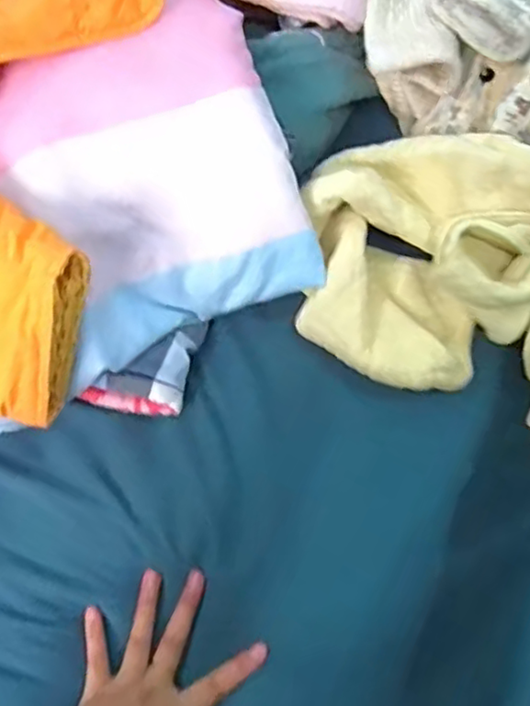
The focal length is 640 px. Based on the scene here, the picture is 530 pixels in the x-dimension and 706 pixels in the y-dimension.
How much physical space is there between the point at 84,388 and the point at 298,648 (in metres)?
0.24

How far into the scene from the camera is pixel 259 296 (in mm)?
507

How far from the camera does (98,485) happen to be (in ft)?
1.67

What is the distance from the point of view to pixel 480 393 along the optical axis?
495 millimetres

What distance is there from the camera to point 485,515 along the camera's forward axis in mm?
458

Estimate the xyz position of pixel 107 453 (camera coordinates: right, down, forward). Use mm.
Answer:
(-122, 78, 511)

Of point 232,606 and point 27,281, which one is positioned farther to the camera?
point 232,606

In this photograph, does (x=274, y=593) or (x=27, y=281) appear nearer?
(x=27, y=281)

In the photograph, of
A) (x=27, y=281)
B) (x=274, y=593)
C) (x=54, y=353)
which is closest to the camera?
(x=27, y=281)

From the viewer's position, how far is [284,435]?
511 mm

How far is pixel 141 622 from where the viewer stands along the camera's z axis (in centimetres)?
49.5

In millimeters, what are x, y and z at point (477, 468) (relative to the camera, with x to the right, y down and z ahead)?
(155, 84, 470)

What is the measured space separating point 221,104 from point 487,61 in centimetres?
23.4

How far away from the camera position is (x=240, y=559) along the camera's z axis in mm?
496

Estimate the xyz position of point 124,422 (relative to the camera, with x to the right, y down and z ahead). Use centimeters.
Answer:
(-11.0, 5.4, 51.2)

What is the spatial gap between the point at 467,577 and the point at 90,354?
1.005ft

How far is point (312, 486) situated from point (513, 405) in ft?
0.54

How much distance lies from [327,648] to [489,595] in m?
0.12

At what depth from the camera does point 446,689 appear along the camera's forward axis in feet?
1.43

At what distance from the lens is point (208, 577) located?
49.7 centimetres

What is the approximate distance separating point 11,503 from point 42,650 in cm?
10.7

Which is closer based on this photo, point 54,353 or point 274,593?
point 54,353

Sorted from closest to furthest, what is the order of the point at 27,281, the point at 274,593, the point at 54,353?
the point at 27,281
the point at 54,353
the point at 274,593
